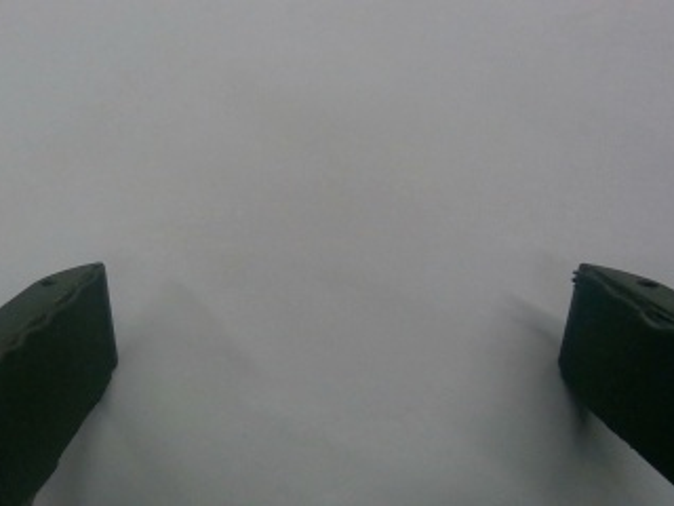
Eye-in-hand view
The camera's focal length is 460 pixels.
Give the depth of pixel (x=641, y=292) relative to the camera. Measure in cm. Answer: 7.5 cm
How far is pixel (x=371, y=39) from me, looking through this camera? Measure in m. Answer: 0.142 m
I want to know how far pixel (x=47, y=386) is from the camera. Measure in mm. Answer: 60 mm
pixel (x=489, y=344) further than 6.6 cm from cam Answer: yes
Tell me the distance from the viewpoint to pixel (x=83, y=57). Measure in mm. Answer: 130 mm
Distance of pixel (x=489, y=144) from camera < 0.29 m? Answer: yes
